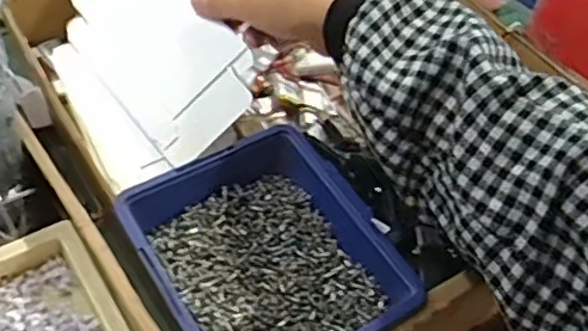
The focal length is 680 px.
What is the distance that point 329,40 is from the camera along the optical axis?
1.307 ft

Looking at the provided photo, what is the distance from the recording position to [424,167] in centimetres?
36.6

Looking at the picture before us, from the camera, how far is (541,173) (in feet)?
1.033

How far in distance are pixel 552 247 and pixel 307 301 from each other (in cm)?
13.8

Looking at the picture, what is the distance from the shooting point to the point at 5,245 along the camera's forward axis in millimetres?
401

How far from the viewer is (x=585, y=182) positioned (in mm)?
306

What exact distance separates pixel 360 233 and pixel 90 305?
6.25 inches

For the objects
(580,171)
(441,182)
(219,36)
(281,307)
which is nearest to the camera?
(580,171)

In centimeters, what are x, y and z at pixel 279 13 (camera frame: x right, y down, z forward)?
(-0.9, -9.3, 41.2)

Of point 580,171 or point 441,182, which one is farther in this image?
point 441,182

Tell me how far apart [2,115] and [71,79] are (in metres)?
0.089

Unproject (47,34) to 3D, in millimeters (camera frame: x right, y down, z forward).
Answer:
(-185, -99, 506)

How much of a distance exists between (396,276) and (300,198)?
80 mm

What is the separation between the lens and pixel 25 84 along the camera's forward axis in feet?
1.627

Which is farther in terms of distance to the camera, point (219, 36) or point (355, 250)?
point (219, 36)

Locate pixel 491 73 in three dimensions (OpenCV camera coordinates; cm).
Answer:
(9.7, -4.5, 33.1)

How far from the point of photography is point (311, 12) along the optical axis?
0.397 m

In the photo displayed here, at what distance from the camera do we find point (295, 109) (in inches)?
19.73

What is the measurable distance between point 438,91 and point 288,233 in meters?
0.128

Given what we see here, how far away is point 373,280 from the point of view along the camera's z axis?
0.390 metres

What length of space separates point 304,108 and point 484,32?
178 millimetres

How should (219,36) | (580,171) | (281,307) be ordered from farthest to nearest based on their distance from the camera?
(219,36) > (281,307) > (580,171)

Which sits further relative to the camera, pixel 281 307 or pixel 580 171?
pixel 281 307
